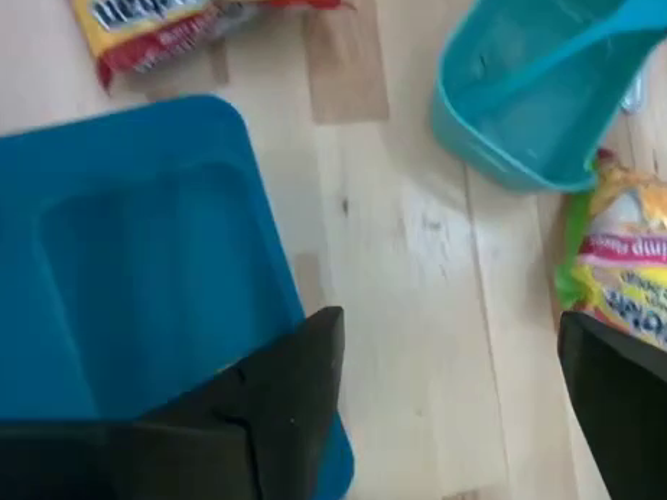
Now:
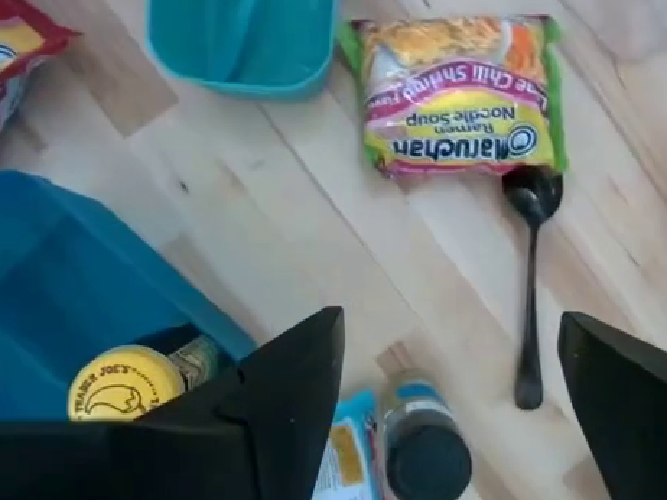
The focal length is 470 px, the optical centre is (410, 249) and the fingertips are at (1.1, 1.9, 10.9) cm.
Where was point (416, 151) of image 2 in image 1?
[626, 312]
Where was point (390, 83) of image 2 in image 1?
[624, 228]
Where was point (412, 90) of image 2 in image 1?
[642, 248]
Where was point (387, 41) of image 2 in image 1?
[638, 188]
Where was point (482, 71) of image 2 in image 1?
out of view
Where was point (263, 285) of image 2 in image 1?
[370, 358]
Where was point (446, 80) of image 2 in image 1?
out of view
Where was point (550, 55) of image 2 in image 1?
out of view
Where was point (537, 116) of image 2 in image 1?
out of view
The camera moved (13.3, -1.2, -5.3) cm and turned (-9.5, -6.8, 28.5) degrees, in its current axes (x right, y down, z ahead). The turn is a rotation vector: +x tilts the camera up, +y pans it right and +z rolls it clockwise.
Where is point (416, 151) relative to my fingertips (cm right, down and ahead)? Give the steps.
Match in image 1: (626, 312)
Lens distortion: small
With the camera's turn undone = (626, 312) rotated by (9.5, 6.8, -28.5) degrees = (683, 105)
Shift in x = 683 - 416 = 267 px
Pixels from centre = 683 - 410 = 273 px
Depth = (focal length * move right - pixels from centre * move ahead) / shift = (470 * 13.3 - 273 * (-5.3)) / 267 = (6251 - (-1446.9)) / 267 = 7697.9 / 267 = 28.8 cm
Right of the camera = (x - centre x) * depth / focal length = (416 - 410) * 28.8 / 470 = 0.4 cm
Down from the camera = (y - centre y) * depth / focal length = (151 - 249) * 28.8 / 470 = -6.0 cm
Offset = (right, down, depth) - fingertips = (0.4, -6.0, 28.8) - (1.1, 1.9, 10.9) = (-0.7, -7.9, 17.9) cm
Between the fingers? no
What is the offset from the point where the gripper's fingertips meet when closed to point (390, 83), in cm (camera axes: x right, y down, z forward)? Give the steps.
Match in image 1: (624, 228)
Lens distortion: small
With the camera's turn undone = (624, 228) rotated by (9.5, 6.8, -28.5) degrees = (643, 22)
Shift in x = 643 - 390 = 253 px
Pixels from centre = 643 - 410 = 233 px
Depth = (focal length * move right - pixels from centre * move ahead) / shift = (470 * 13.3 - 233 * (-5.3)) / 253 = (6251 - (-1234.9)) / 253 = 7485.9 / 253 = 29.6 cm
Right of the camera = (x - centre x) * depth / focal length = (390 - 410) * 29.6 / 470 = -1.3 cm
Down from the camera = (y - centre y) * depth / focal length = (83 - 249) * 29.6 / 470 = -10.5 cm
Offset = (right, down, depth) - fingertips = (-1.3, -10.5, 29.6) - (1.1, 1.9, 10.9) = (-2.4, -12.4, 18.7) cm
Between the fingers? no
